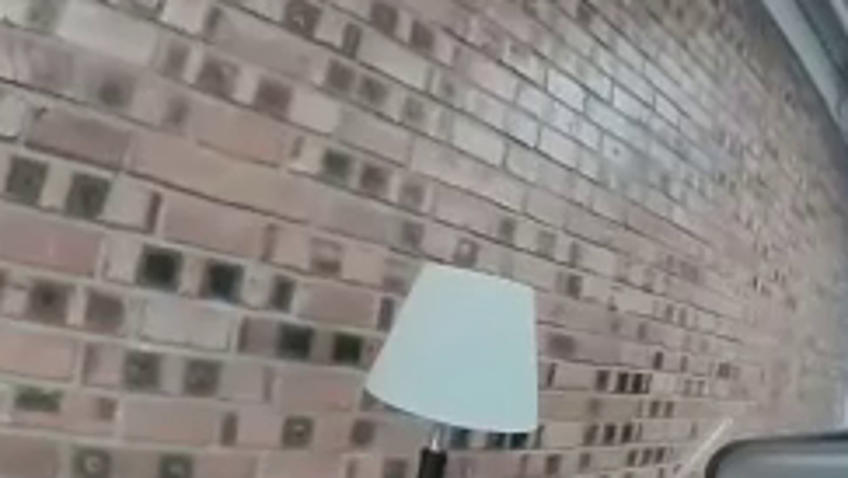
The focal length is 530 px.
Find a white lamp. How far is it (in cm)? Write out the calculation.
Location: (455, 361)
Edges: (375, 394), (535, 386)
Apparent size = √((535 − 375)² + (394 − 386)²) = 160 px
Actual size ≈ 18.4 cm
Depth = focal length × actual size ÷ apparent size = 530 × 18.4 ÷ 160 = 61.0 cm
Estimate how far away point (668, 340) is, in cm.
126.9
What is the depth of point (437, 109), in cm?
80.5
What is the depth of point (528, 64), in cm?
92.9
